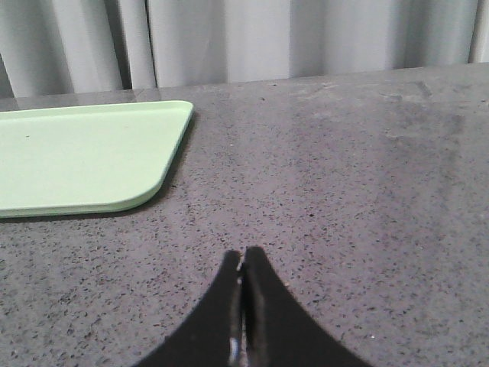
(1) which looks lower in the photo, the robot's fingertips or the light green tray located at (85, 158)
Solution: the robot's fingertips
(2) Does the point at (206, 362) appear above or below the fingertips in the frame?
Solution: below
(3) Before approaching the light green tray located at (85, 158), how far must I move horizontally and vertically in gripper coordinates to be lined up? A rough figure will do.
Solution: left: 168 millimetres; down: 52 millimetres
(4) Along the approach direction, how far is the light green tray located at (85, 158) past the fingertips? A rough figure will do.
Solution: roughly 276 millimetres
